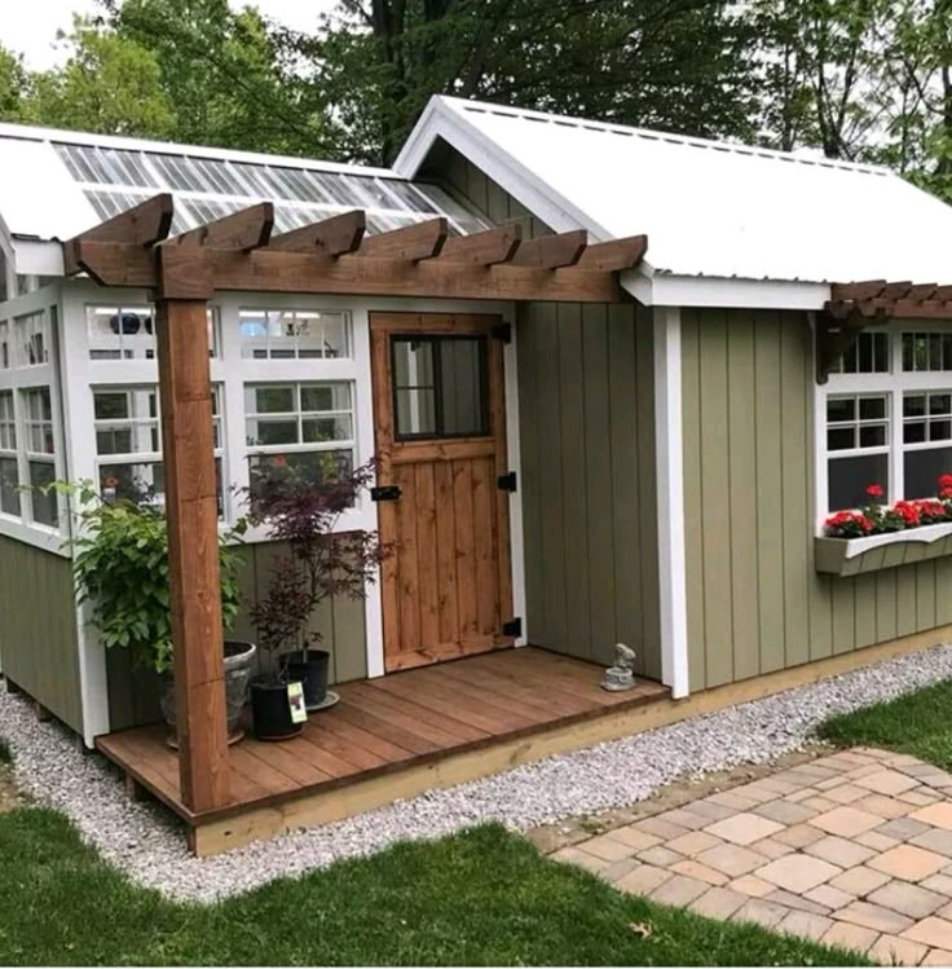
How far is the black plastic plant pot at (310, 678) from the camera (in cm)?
435.9
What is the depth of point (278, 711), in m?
4.023
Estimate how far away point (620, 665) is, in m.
4.711
